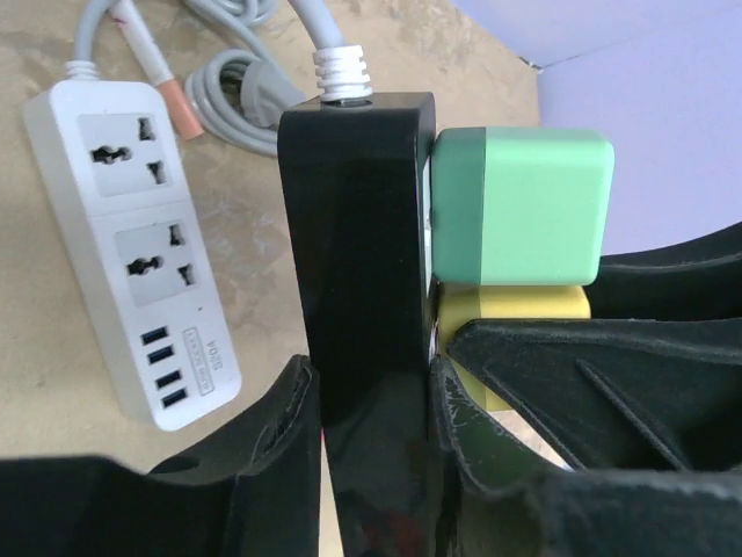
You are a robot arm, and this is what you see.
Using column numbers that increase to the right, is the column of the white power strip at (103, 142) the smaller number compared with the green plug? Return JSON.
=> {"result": "yes"}
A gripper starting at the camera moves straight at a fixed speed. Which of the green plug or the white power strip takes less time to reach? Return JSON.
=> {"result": "the green plug"}
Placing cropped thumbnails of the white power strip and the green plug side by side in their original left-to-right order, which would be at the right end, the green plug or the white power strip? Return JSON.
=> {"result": "the green plug"}
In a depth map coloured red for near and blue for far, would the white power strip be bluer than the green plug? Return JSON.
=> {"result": "yes"}
